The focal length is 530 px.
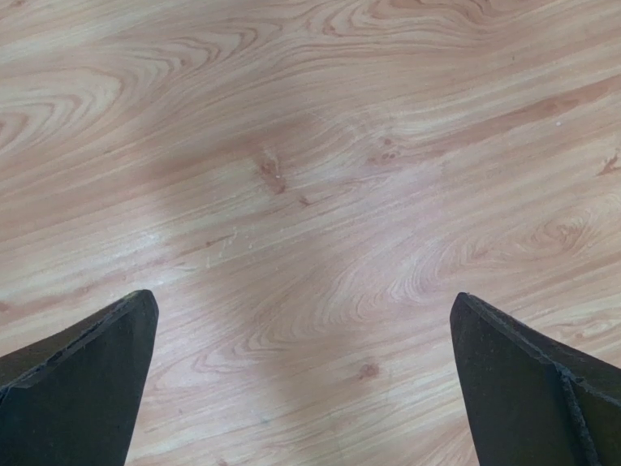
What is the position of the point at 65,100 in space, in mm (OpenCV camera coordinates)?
(-168, -91, 359)

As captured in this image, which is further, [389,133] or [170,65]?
[389,133]

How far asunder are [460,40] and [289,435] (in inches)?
13.12

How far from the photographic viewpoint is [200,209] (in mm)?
381

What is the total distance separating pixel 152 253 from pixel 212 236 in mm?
44

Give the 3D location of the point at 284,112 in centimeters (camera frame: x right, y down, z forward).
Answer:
(-1.9, -8.8, 38.7)

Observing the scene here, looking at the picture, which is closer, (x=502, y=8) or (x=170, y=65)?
(x=170, y=65)

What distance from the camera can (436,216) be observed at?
415mm

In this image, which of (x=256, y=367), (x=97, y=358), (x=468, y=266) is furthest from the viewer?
(x=468, y=266)

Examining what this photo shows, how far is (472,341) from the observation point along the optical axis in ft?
0.43

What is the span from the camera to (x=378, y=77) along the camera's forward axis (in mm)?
399

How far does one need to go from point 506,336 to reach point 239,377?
312 millimetres

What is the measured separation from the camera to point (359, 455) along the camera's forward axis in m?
0.42

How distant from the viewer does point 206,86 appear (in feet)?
1.23

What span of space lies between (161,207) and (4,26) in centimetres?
15.7

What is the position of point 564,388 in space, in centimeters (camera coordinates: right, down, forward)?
(4.1, 2.5, 8.5)

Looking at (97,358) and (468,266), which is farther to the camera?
(468,266)

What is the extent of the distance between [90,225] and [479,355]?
1.025 ft

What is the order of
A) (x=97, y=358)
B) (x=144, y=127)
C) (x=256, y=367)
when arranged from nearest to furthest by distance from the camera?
(x=97, y=358)
(x=144, y=127)
(x=256, y=367)

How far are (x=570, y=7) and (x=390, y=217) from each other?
0.737 feet

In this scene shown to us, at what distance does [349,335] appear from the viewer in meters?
0.41

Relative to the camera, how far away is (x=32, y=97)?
35.5cm

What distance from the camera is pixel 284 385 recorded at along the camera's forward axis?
0.40 m
